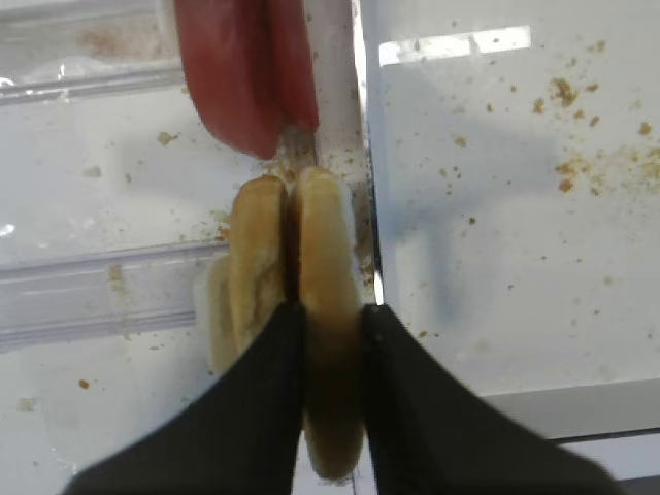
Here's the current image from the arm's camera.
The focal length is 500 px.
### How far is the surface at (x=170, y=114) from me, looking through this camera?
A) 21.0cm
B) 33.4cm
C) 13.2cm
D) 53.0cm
A

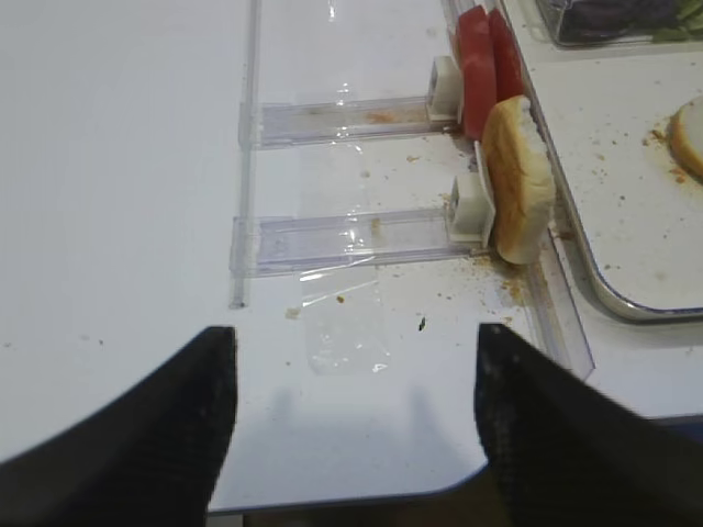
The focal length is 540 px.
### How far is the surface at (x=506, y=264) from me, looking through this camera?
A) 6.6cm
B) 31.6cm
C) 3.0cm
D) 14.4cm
B

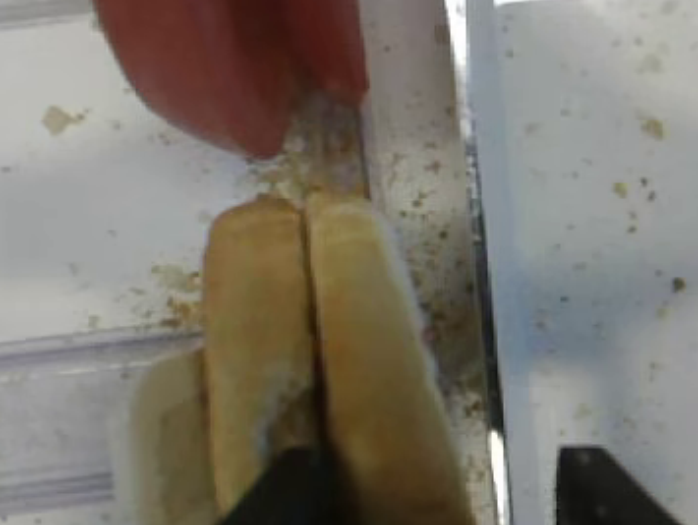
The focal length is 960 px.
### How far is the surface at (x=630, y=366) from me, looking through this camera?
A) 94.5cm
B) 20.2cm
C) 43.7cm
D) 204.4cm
B

